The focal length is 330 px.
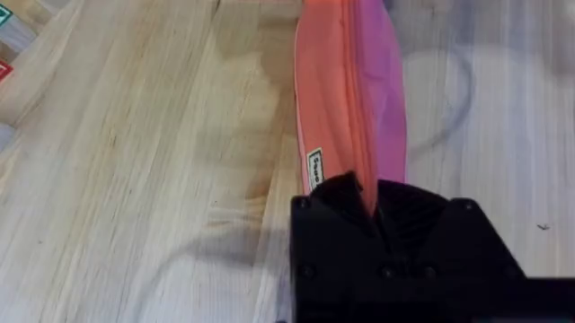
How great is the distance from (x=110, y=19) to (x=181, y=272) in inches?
10.35

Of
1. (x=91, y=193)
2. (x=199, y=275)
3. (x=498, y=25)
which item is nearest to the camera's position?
(x=199, y=275)

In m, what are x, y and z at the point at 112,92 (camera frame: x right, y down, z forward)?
(-0.163, -0.069, 0.310)

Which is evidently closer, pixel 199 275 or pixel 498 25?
pixel 199 275

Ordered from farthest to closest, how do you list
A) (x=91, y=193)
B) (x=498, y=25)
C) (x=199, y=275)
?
1. (x=498, y=25)
2. (x=91, y=193)
3. (x=199, y=275)

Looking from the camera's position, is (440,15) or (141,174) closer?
(141,174)

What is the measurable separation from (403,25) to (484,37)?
0.077 meters

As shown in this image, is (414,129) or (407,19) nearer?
(414,129)

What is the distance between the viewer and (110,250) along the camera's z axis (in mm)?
270

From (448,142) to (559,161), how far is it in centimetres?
9.2

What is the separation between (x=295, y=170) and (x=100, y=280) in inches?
7.14

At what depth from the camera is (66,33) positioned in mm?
331

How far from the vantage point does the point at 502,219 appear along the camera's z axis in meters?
0.266

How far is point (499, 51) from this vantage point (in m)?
0.309

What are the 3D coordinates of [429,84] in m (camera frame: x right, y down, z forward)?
(0.133, -0.074, 0.302)

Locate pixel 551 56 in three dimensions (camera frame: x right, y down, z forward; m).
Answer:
(0.249, -0.101, 0.306)

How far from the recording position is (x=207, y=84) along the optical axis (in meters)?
0.309

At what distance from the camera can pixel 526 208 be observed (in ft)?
0.878

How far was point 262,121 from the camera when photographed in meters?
0.297

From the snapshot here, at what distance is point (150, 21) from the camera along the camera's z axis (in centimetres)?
33.1

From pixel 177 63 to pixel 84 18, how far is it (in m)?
0.116

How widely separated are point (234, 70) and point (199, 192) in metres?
0.121

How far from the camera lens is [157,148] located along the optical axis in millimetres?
293
